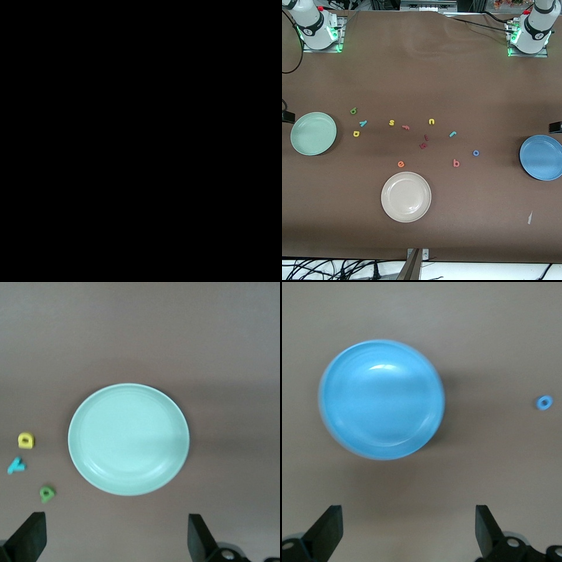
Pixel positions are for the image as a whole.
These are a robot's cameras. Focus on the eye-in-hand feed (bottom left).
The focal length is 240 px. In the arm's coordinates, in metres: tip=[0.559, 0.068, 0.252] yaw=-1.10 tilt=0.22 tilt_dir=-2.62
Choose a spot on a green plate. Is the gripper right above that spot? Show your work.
Green plate: at (128, 440)
Where the gripper would land: (124, 418)
Gap right in the image ≈ 0.006 m
Gap up in the image ≈ -0.040 m
Image right, in the arm's axes = (cos(yaw), sin(yaw)) = (cos(-1.10), sin(-1.10)) = (0.454, -0.891)
Image up, in the arm's axes = (-sin(yaw), cos(yaw)) = (0.891, 0.454)
Move = gap right * image right + gap up * image up = 0.006 * (0.454, -0.891) + (-0.040) * (0.891, 0.454) = (-0.033, -0.024) m
New position = tip + move = (0.559, 0.068) + (-0.033, -0.024) = (0.526, 0.044) m
Length of the move = sqrt((-0.033)^2 + (-0.024)^2) = 0.041 m
Lined up (within 0.02 m)? 0.041 >= 0.02, so no
